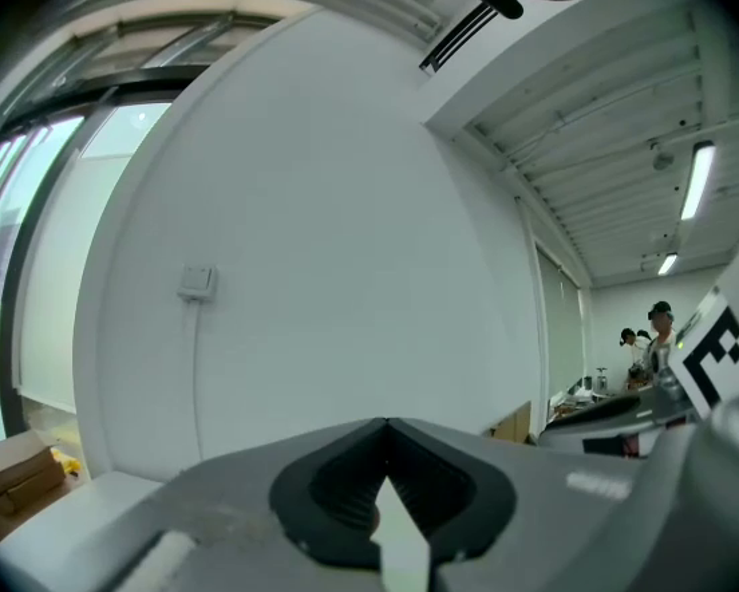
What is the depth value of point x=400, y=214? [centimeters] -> 75.6 centimeters.
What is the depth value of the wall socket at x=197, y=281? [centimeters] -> 40.9 centimeters.
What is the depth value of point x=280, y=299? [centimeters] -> 51.1 centimeters.
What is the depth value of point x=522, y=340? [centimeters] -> 103.3 centimeters.
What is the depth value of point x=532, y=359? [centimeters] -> 107.1 centimeters.
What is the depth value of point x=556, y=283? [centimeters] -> 212.5 centimeters.
